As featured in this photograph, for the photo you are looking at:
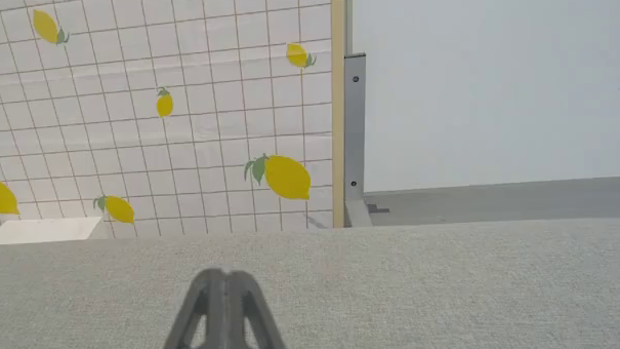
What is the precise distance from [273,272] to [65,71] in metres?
0.672

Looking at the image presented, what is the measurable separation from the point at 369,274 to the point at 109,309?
186 mm

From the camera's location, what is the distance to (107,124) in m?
0.894

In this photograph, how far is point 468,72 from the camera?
1077 millimetres

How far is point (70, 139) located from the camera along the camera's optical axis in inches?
35.48

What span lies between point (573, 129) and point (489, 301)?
2.968 ft

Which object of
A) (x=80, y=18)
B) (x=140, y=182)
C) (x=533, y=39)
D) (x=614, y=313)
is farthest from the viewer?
(x=533, y=39)

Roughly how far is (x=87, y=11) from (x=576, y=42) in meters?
0.879

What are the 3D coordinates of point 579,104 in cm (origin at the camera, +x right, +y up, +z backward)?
(51.2, 13.0, -111.3)

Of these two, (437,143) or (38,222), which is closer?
(38,222)

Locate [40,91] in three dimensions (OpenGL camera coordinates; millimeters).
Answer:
(-480, 154, -864)

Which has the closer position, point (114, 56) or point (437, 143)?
point (114, 56)

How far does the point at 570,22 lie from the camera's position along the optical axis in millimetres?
1052

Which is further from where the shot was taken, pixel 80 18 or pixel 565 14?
pixel 565 14

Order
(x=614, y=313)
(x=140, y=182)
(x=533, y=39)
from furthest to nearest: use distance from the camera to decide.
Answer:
1. (x=533, y=39)
2. (x=140, y=182)
3. (x=614, y=313)

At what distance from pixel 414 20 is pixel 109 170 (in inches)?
25.07

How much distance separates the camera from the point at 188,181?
3.089ft

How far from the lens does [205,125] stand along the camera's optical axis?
90.2cm

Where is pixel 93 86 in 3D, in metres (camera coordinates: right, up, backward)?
(-0.377, 0.158, -0.865)

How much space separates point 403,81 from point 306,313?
81.8 cm

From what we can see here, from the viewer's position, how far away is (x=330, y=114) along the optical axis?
90.5 centimetres

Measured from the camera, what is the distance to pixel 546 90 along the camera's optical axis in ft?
3.610

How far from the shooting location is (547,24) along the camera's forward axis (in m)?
1.050
